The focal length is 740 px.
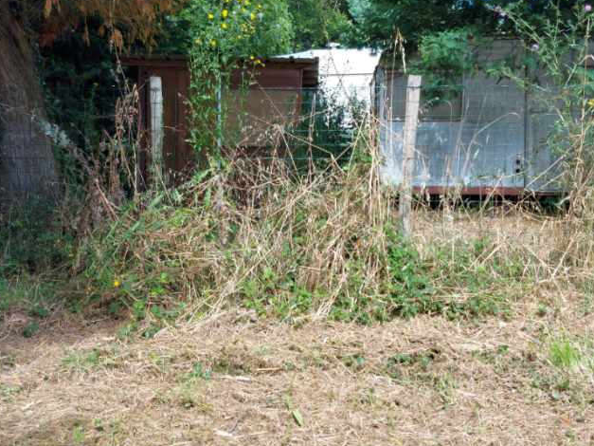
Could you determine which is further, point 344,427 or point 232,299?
point 232,299

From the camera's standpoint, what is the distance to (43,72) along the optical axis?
7.92 metres

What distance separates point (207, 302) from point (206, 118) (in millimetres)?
1945

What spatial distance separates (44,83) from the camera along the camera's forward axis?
782cm

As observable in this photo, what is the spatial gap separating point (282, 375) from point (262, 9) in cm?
909

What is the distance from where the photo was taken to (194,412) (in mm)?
3895

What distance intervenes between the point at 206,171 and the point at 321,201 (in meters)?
0.98

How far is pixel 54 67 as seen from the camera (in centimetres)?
813

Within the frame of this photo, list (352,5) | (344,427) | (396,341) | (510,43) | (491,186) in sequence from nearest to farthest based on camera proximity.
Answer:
1. (344,427)
2. (396,341)
3. (491,186)
4. (510,43)
5. (352,5)

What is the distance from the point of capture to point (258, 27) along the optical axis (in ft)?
38.4

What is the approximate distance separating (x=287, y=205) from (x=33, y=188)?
295cm

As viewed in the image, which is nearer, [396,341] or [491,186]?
[396,341]

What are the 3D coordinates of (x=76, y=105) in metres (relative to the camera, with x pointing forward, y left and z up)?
(8.02, 2.42, 1.29)

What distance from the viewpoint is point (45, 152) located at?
7140mm

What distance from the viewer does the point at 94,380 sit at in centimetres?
435

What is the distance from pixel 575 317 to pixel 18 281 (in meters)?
4.16

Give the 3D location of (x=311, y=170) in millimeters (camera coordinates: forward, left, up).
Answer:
(5596, -107, 402)

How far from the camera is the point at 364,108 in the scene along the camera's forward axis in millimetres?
5715

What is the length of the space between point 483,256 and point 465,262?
0.14m

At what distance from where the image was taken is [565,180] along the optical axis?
5565mm

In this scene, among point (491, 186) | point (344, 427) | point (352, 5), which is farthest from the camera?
point (352, 5)

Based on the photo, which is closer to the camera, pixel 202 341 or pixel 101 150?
pixel 202 341

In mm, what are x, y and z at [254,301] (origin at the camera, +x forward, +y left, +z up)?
(5212, 298, -541)
